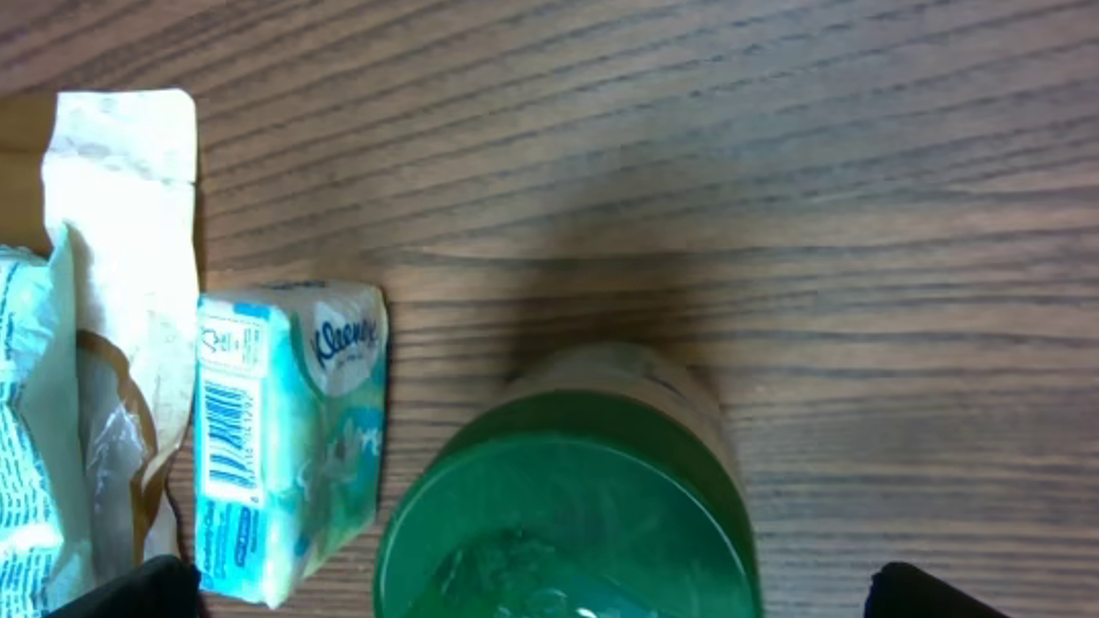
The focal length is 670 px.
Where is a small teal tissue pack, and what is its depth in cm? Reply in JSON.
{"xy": [288, 436], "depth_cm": 15.1}
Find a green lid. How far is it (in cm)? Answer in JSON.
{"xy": [565, 559], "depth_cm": 10.6}
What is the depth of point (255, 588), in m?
0.157
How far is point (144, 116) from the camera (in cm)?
19.5
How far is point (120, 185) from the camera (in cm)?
19.2
